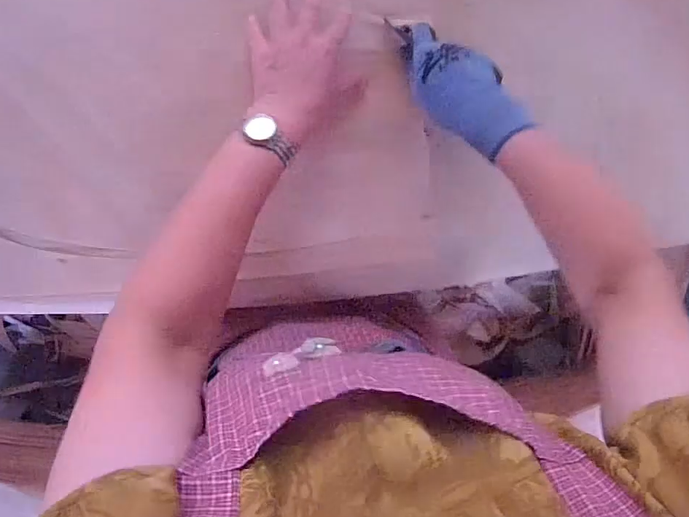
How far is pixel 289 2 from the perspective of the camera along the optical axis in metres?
0.400

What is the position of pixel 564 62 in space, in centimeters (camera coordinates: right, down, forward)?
(28.9, -25.4, 49.8)

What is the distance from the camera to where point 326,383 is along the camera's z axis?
224 mm

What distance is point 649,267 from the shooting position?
0.305 m

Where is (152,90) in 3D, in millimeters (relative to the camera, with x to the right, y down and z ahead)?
(-210, -174, 425)

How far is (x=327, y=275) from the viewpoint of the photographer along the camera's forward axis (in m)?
0.572

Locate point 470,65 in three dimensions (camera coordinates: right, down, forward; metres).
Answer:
(0.123, -0.189, 0.399)

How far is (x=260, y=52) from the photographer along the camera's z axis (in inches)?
15.18

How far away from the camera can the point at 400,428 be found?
0.213 m

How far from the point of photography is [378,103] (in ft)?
1.577

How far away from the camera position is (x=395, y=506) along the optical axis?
19.5 centimetres

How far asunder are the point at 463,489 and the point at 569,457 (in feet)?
0.271

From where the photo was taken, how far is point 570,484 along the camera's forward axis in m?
0.199
